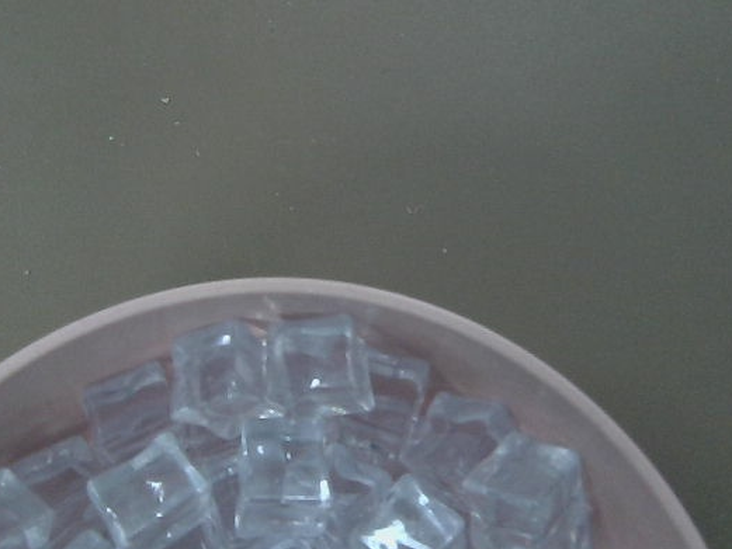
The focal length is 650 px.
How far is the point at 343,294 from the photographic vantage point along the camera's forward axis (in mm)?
143

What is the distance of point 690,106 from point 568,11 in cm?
6.0

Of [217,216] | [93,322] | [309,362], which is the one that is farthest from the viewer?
[217,216]

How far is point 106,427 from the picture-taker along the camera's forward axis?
16.7 cm

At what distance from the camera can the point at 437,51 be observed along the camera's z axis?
256 mm

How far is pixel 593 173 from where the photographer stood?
0.251 m

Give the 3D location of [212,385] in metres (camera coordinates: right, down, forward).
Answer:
(-0.038, 0.028, 0.163)

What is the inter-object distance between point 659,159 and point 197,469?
0.660 feet

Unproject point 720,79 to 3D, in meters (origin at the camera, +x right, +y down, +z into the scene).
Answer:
(0.138, -0.076, 0.259)

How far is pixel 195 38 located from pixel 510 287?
0.155 meters

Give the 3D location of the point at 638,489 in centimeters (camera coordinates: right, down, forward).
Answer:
(6.0, 4.7, 14.5)

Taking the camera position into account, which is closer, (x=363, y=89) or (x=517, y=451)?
(x=517, y=451)

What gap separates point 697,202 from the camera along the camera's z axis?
251 millimetres

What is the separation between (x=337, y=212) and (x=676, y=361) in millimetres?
135

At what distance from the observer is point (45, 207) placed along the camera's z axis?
241 mm

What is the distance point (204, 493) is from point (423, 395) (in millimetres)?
62

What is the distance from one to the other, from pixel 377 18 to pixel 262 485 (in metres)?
0.182

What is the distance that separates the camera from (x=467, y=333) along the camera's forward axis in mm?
142

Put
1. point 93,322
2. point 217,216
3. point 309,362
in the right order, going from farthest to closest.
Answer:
point 217,216
point 309,362
point 93,322

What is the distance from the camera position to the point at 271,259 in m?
0.243

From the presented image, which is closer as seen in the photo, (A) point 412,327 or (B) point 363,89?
(A) point 412,327

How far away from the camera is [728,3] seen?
26.4cm

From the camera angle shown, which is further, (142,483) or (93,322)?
(142,483)
